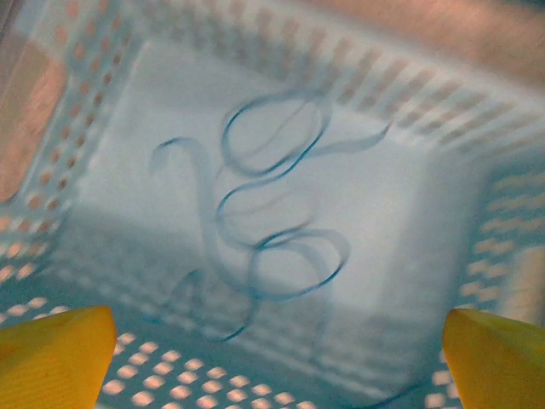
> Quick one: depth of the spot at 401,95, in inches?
7.6 in
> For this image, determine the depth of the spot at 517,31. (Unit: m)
0.259 m
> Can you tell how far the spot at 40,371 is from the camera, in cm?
6.7 cm
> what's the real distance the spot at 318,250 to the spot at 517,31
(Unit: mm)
235 mm
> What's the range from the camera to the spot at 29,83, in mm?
166 mm
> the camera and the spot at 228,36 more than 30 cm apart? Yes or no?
no
